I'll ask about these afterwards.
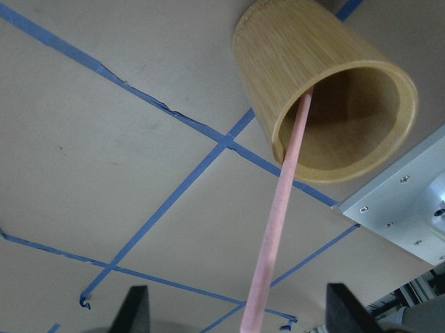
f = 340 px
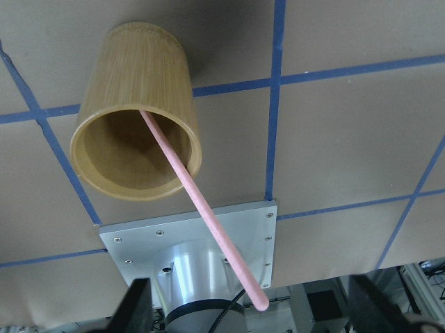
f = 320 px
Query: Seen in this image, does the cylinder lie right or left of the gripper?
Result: left
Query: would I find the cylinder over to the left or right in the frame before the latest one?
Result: right
